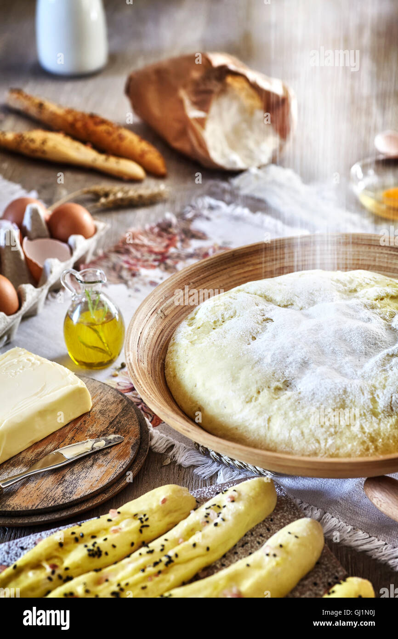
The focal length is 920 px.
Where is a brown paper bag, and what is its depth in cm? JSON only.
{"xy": [214, 109], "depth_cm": 109.6}
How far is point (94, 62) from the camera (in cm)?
133.9
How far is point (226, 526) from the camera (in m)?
0.611
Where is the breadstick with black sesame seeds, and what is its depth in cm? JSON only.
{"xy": [181, 546], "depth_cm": 60.1}
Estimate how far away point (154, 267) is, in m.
0.928
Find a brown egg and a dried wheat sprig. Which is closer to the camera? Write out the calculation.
Brown egg: pixel (71, 222), depth ≈ 88.3 cm
Dried wheat sprig: pixel (119, 196), depth ≈ 101.9 cm
Comparison: 88.3 < 101.9
Answer: brown egg
